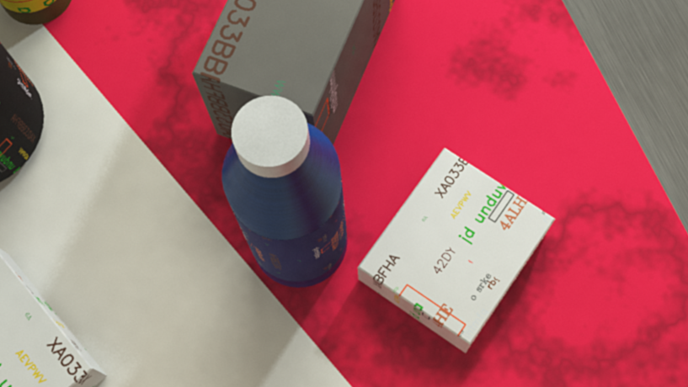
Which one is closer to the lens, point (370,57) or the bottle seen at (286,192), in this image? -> the bottle seen at (286,192)
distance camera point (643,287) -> 52.4 cm
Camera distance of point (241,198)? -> 41.6 cm
